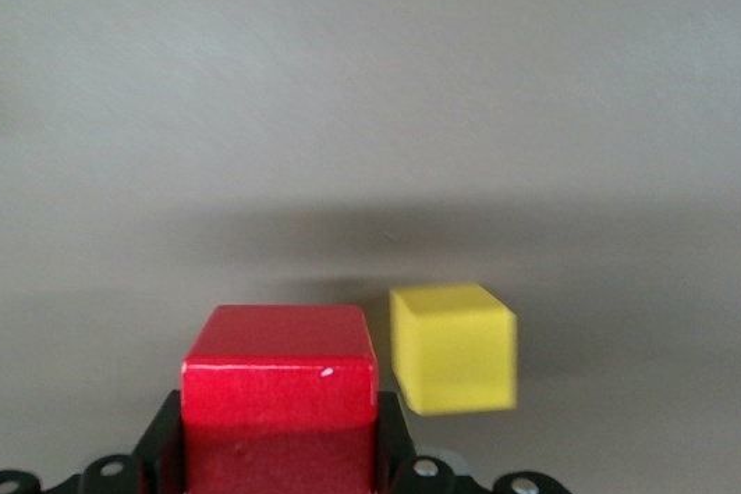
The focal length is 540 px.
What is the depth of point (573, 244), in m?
0.30
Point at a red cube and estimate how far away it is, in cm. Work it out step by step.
Position in the image: (279, 411)
Edges: (181, 420), (375, 420)
Size in the image = 375 - 181 = 194 px
True size ~ 5.1 cm
Distance from the camera = focal length * true size / size in the image = 540 * 5.1 / 194 = 14.2 cm
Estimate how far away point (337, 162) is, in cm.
28.7
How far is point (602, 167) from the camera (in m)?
0.29
